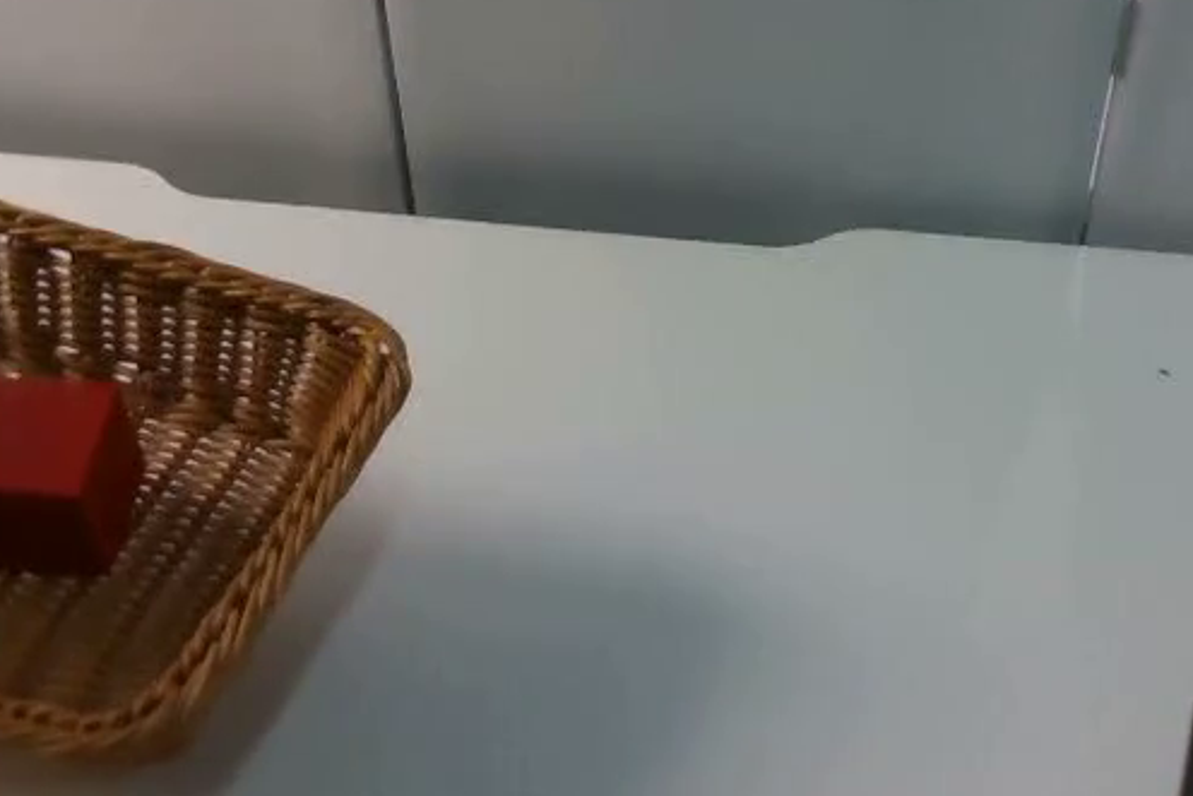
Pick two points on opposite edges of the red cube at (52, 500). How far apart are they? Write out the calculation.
True size ≈ 7.4 cm
Edge pixels: (52, 378), (52, 573)
Size in the image = 573 - 378 = 195 px
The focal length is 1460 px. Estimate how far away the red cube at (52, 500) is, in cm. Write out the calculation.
Distance = focal length · true size / size in the image = 1460 · 7.4 / 195 = 55.4 cm
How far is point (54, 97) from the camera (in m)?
0.90
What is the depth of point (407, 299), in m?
0.76
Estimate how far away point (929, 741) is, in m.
0.54
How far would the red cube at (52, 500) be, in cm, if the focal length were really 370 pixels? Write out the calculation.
Distance = focal length · true size / size in the image = 370 · 7.4 / 195 = 14.0 cm
